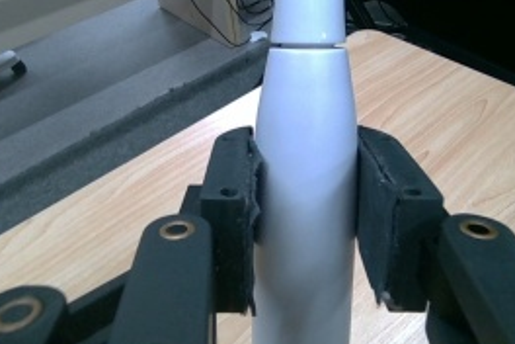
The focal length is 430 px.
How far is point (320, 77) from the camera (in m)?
0.09
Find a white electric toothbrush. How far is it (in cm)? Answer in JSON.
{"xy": [307, 118], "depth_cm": 8.9}
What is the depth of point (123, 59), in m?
1.64
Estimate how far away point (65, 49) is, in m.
1.75
